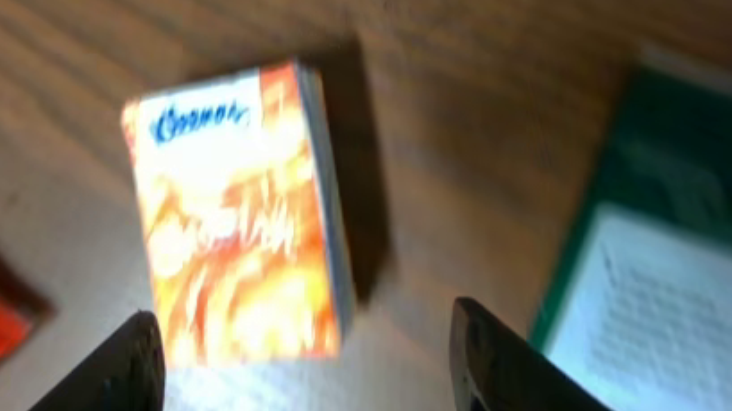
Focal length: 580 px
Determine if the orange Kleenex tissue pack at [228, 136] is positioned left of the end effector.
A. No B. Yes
B.
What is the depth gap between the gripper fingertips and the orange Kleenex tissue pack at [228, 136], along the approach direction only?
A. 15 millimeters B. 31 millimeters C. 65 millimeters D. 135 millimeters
C.
